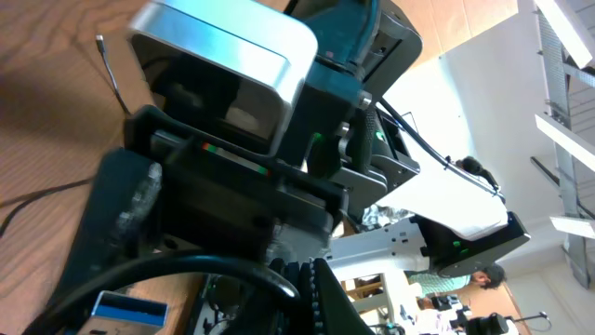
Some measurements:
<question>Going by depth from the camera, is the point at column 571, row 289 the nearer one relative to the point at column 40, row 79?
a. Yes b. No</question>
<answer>b. No</answer>
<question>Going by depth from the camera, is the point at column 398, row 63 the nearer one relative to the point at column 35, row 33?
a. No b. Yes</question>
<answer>b. Yes</answer>
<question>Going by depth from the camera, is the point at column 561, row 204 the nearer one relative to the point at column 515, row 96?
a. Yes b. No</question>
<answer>b. No</answer>
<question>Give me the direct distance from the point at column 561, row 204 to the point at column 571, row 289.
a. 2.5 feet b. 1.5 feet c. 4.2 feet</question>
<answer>c. 4.2 feet</answer>
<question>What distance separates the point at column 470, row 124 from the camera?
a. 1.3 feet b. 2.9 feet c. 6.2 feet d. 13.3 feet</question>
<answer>d. 13.3 feet</answer>
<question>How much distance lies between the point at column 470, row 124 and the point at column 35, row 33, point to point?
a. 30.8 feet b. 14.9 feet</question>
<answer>b. 14.9 feet</answer>
